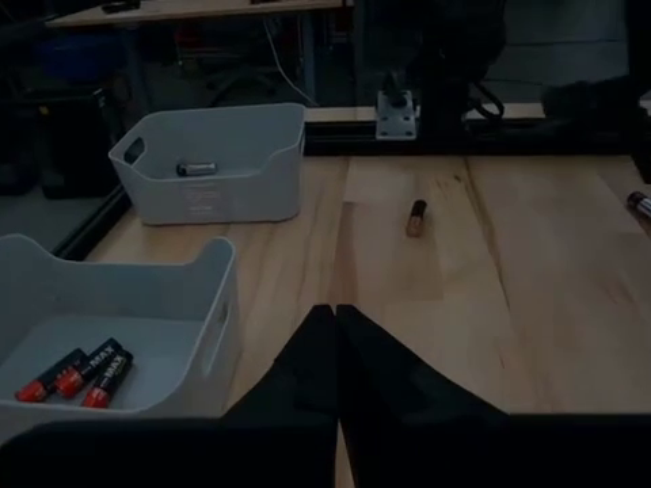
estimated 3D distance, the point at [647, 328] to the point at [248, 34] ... 3.35 meters
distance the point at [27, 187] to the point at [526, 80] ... 3.28 meters
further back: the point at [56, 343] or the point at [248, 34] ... the point at [248, 34]
